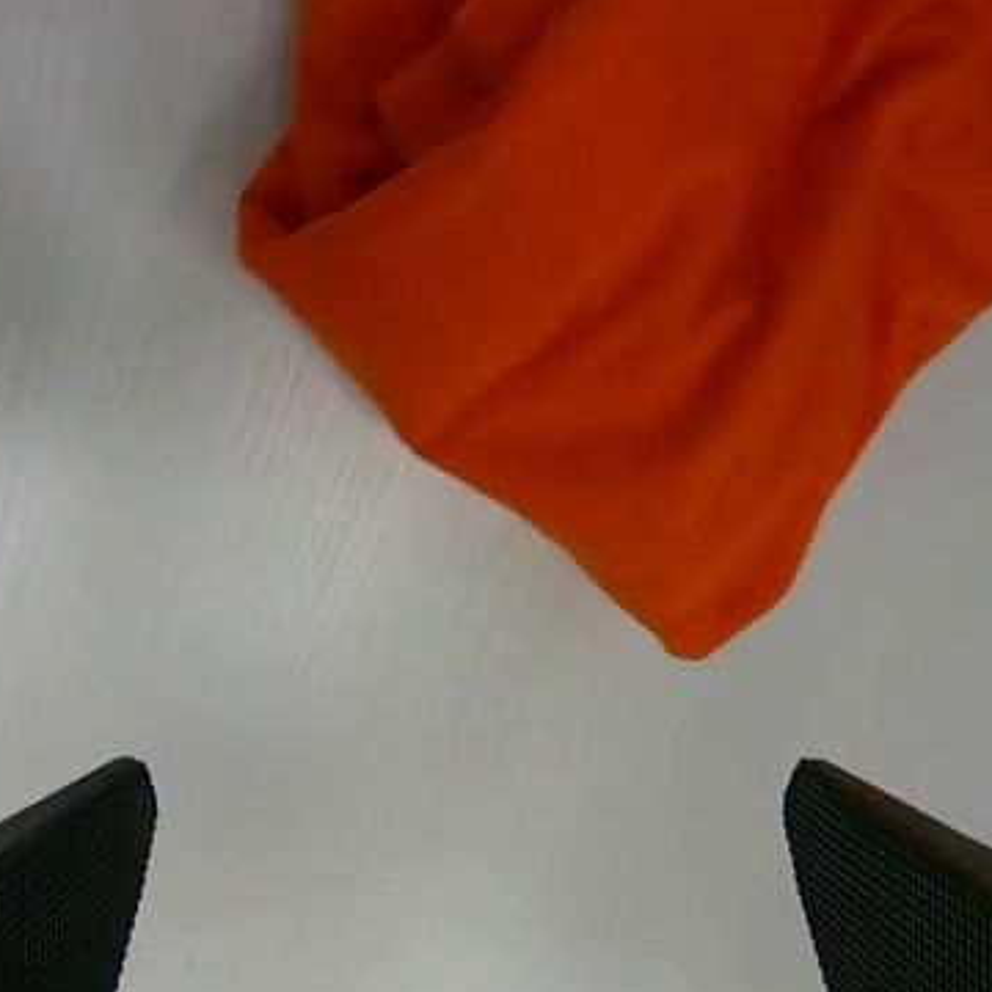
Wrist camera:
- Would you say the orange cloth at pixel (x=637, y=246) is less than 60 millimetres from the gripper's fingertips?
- No
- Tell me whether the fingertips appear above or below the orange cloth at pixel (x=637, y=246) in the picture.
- Below
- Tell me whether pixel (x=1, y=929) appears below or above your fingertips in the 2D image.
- Below
